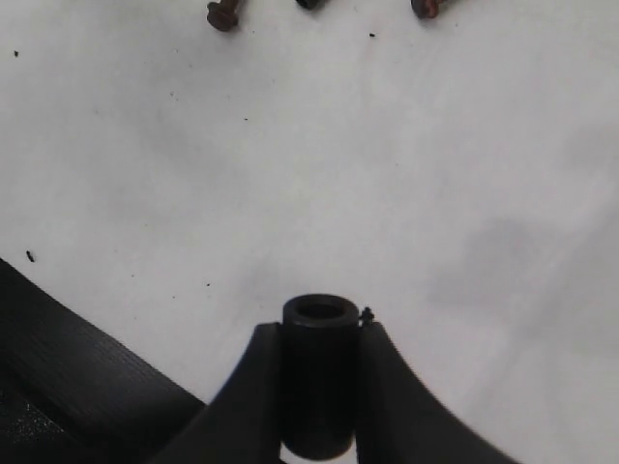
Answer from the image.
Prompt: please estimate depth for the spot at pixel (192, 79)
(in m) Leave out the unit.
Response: 0.312

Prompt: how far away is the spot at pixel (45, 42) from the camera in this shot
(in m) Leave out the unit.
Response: 0.327

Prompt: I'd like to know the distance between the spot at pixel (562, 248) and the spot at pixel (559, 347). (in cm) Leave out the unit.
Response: 5.6

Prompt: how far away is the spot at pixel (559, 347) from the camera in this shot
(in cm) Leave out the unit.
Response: 27.4

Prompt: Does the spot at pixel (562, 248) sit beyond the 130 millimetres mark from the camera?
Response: Yes.

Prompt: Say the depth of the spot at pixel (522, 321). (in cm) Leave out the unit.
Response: 27.7

